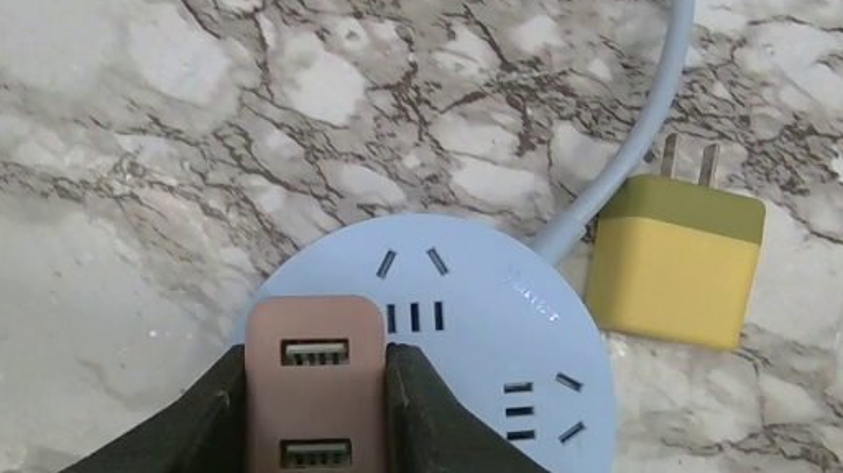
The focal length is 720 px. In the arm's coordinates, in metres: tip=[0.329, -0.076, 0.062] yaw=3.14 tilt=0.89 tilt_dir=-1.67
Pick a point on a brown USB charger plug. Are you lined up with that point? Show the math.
Brown USB charger plug: at (313, 339)
Going straight down, the gripper lands at: (305, 337)
Offset right in the picture ≈ -0.003 m
Offset up in the picture ≈ 0.007 m
Picture right, in the arm's axes = (cos(yaw), sin(yaw)) = (cos(3.14), sin(3.14)) = (-1.000, 0.002)
Picture up, in the arm's axes = (-sin(yaw), cos(yaw)) = (-0.002, -1.000)
Move = offset right * picture right + offset up * picture up = -0.003 * (-1.000, 0.002) + 0.007 * (-0.002, -1.000) = (0.003, -0.007) m
Goal = tip + move = (0.329, -0.076) + (0.003, -0.007) = (0.332, -0.083) m
Distance to move = sqrt(0.003^2 + (-0.007)^2) = 0.008 m
Lined up (within 0.02 m)? 0.008 < 0.02, so yes
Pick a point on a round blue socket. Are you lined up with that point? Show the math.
Round blue socket: at (482, 306)
Going straight down, the gripper lands at: (305, 337)
Offset right in the picture ≈ 0.045 m
Offset up in the picture ≈ 0.010 m
Picture right, in the arm's axes = (cos(yaw), sin(yaw)) = (cos(3.14), sin(3.14)) = (-1.000, 0.002)
Picture up, in the arm's axes = (-sin(yaw), cos(yaw)) = (-0.002, -1.000)
Move = offset right * picture right + offset up * picture up = 0.045 * (-1.000, 0.002) + 0.010 * (-0.002, -1.000) = (-0.045, -0.010) m
Goal = tip + move = (0.329, -0.076) + (-0.045, -0.010) = (0.284, -0.086) m
Distance to move = sqrt((-0.045)^2 + (-0.010)^2) = 0.046 m
Lined up (within 0.02 m)? 0.046 >= 0.02, so no
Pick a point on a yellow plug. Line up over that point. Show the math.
Yellow plug: at (671, 273)
Going straight down, the gripper lands at: (305, 337)
Offset right in the picture ≈ 0.102 m
Offset up in the picture ≈ 0.019 m
Picture right, in the arm's axes = (cos(yaw), sin(yaw)) = (cos(3.14), sin(3.14)) = (-1.000, 0.002)
Picture up, in the arm's axes = (-sin(yaw), cos(yaw)) = (-0.002, -1.000)
Move = offset right * picture right + offset up * picture up = 0.102 * (-1.000, 0.002) + 0.019 * (-0.002, -1.000) = (-0.102, -0.019) m
Goal = tip + move = (0.329, -0.076) + (-0.102, -0.019) = (0.227, -0.095) m
Distance to move = sqrt((-0.102)^2 + (-0.019)^2) = 0.104 m
Lined up to begin with (within 0.02 m)? 0.104 >= 0.02, so no
